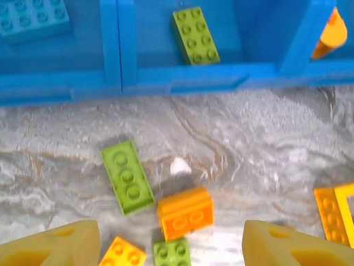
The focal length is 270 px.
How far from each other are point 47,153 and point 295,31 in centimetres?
24.1

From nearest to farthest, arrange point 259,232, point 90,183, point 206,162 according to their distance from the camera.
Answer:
point 259,232, point 90,183, point 206,162

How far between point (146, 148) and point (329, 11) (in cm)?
19.1

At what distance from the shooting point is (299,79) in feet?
0.852

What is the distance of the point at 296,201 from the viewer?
0.289m

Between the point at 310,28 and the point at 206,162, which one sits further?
the point at 206,162

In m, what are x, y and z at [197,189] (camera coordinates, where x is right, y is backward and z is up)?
(0.018, -0.249, -0.051)

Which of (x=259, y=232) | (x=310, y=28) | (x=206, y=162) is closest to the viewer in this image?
(x=259, y=232)

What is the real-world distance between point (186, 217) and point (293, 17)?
0.617 ft

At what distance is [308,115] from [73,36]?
0.886 feet

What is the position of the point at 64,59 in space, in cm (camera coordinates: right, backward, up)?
(-11.3, -26.7, 7.4)

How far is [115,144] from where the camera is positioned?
0.264m

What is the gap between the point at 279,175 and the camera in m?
0.291

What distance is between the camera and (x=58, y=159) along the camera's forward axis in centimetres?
25.1

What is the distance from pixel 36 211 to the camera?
0.239 meters

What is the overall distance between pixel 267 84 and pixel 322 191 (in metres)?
0.126

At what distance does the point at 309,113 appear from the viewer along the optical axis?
31.3 centimetres

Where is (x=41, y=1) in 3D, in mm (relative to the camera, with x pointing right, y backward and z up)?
(-127, -249, 124)

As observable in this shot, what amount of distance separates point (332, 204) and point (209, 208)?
13.0 cm

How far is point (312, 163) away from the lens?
0.301m

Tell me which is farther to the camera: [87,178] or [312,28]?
[87,178]

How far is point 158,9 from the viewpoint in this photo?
11.72 inches

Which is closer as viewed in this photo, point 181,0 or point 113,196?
point 113,196
